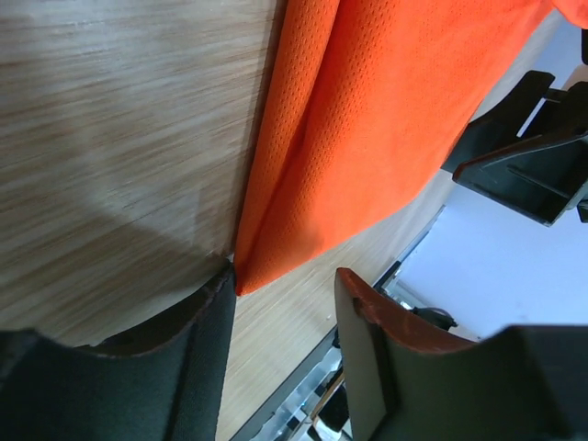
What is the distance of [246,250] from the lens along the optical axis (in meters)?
0.132

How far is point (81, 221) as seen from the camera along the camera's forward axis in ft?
0.255

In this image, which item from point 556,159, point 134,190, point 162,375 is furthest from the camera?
point 556,159

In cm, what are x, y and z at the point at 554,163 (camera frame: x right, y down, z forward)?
(18.0, -4.1, 24.7)

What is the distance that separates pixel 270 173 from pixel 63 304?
0.218 ft

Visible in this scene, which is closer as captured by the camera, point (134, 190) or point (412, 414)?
point (412, 414)

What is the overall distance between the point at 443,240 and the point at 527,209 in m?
0.633

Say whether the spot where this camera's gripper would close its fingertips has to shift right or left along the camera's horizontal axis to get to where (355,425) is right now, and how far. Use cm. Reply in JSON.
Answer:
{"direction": "right", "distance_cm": 2.1}

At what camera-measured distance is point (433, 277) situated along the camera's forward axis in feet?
3.045

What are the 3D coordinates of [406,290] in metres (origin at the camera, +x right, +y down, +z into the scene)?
(0.307, 0.188, 0.991)

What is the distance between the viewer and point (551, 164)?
247 millimetres

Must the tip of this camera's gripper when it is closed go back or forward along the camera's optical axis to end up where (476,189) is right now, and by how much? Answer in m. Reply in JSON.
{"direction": "forward", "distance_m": 0.100}

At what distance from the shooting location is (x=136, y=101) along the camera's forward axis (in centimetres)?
7.1

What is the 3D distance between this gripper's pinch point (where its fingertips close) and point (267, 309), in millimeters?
85

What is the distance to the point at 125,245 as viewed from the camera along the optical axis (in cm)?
9.3

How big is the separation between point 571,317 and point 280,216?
871 millimetres

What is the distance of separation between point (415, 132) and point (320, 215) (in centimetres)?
8.0

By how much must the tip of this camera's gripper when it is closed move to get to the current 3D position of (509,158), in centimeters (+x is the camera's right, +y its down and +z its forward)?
(14.8, -6.2, 9.2)

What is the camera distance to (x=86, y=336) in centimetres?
10.2

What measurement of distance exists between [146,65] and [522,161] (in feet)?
0.834

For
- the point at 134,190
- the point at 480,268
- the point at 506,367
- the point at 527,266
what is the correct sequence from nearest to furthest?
the point at 506,367
the point at 134,190
the point at 527,266
the point at 480,268

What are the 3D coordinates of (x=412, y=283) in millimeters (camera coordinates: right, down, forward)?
(320, 166, 984)

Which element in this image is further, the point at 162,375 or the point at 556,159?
the point at 556,159

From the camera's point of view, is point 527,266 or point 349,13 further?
point 527,266

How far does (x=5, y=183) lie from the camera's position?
6.1 cm

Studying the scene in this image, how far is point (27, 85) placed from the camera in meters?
0.055

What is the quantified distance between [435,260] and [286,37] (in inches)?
35.26
